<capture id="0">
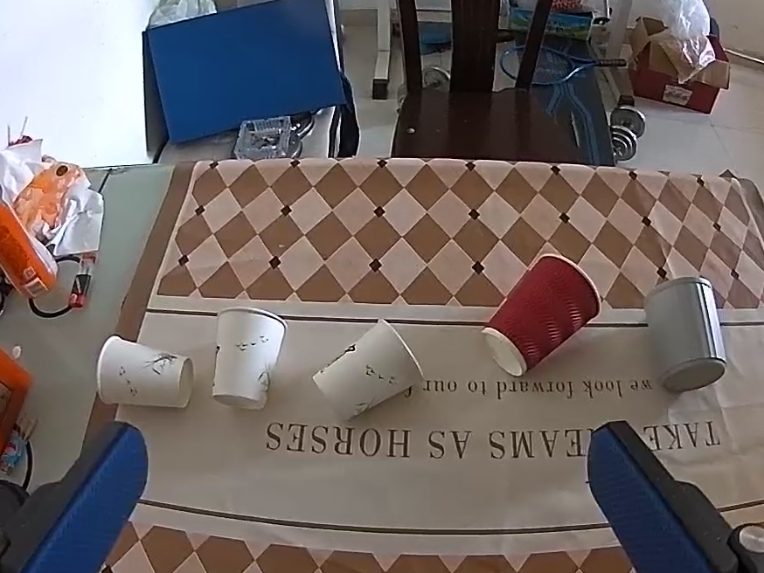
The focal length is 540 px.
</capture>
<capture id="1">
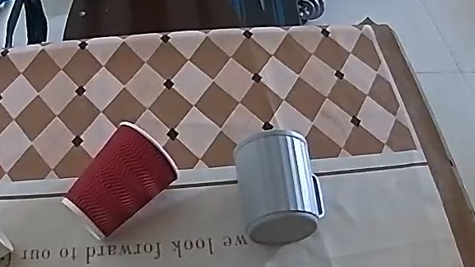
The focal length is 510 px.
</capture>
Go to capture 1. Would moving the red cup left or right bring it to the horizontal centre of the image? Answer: right
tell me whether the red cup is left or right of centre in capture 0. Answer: right
